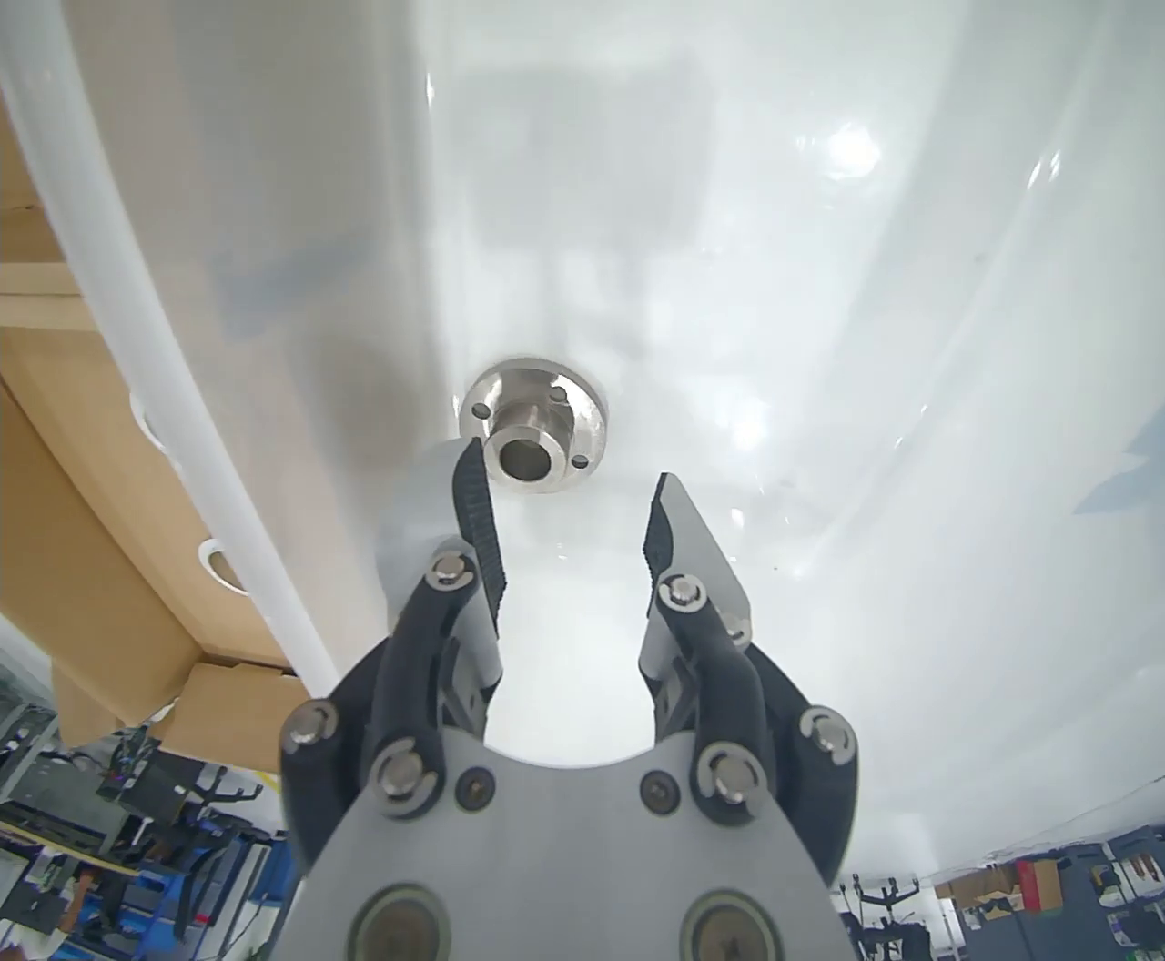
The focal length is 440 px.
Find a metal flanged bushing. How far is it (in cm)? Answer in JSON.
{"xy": [540, 421], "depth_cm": 14.8}
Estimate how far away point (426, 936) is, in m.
0.045
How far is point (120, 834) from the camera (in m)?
2.398
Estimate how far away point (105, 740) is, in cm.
278.1
